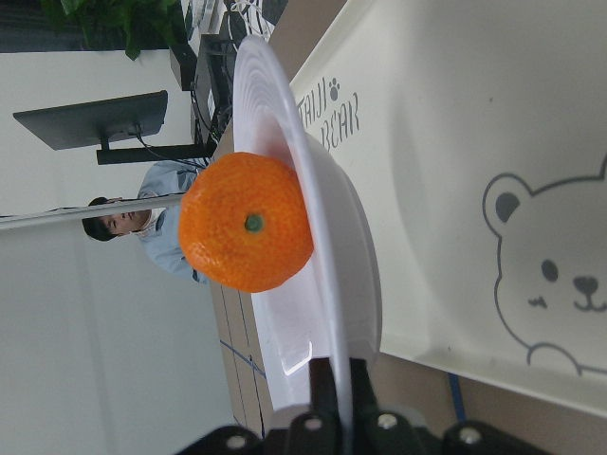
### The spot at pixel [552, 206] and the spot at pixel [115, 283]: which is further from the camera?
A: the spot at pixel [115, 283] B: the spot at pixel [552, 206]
A

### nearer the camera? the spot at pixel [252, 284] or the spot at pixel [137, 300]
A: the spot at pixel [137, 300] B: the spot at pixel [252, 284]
B

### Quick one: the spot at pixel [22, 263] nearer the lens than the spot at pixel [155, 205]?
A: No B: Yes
A

